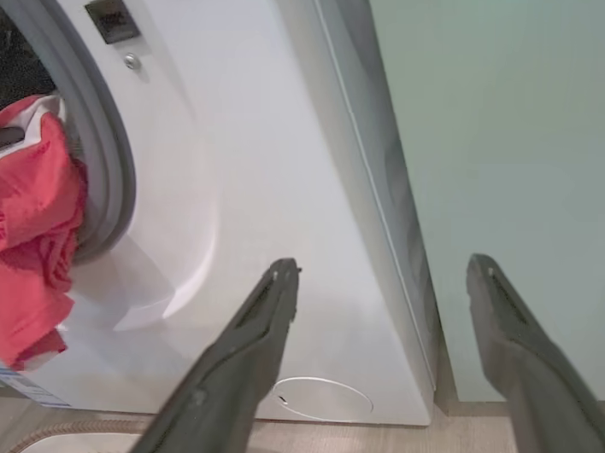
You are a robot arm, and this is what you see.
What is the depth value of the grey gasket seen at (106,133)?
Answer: Somewhere near 29.2cm.
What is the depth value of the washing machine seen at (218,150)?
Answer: Somewhere near 25.3cm.
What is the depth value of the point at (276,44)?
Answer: Somewhere near 19.8cm.
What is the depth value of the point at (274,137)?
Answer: Somewhere near 23.5cm.
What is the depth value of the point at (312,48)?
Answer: Somewhere near 20.5cm.
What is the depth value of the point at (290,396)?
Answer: Somewhere near 47.8cm.
